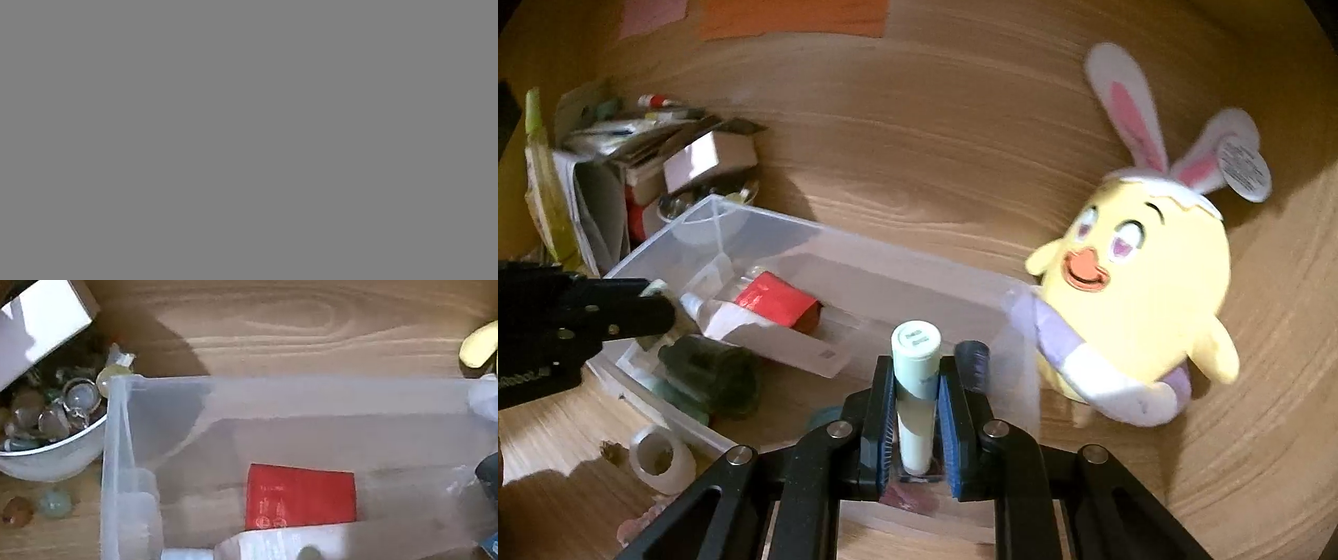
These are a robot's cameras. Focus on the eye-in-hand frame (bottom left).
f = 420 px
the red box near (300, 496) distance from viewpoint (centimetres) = 21
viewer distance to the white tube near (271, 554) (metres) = 0.19
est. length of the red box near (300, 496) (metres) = 0.06
